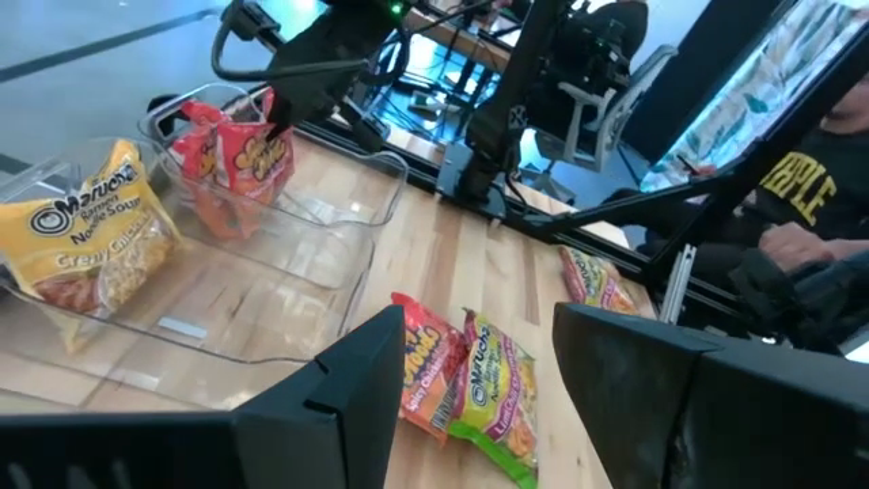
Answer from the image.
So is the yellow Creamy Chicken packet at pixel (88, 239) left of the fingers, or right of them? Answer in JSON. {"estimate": "left"}
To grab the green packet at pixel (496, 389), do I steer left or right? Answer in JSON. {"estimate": "right"}
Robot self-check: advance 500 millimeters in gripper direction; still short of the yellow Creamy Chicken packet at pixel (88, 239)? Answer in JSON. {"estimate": false}
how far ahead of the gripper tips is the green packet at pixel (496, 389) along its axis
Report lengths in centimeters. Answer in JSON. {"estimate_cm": 24.8}
